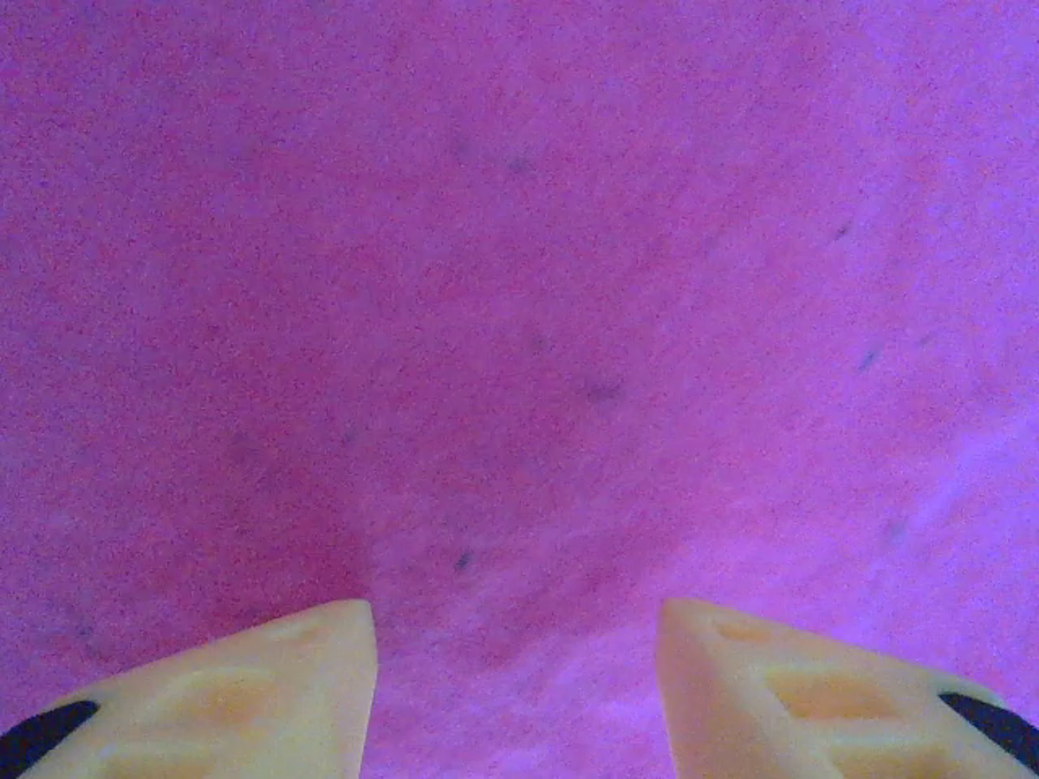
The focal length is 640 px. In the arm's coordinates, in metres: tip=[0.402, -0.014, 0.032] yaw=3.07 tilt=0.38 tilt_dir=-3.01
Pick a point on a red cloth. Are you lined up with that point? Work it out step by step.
Red cloth: at (513, 323)
Where the gripper would land: (488, 584)
Error right in the image ~ 0.004 m
Error up in the image ~ 0.043 m
Image right, in the arm's axes = (cos(yaw), sin(yaw)) = (cos(3.07), sin(3.07)) = (-0.997, 0.072)
Image up, in the arm's axes = (-sin(yaw), cos(yaw)) = (-0.072, -0.997)
Move = error right * image right + error up * image up = 0.004 * (-0.997, 0.072) + 0.043 * (-0.072, -0.997) = (-0.007, -0.043) m
New position = tip + move = (0.402, -0.014) + (-0.007, -0.043) = (0.395, -0.057) m
Distance to move = sqrt((-0.007)**2 + (-0.043)**2) = 0.044 m
Lined up (within 0.02 m)? 0.044 >= 0.02, so no
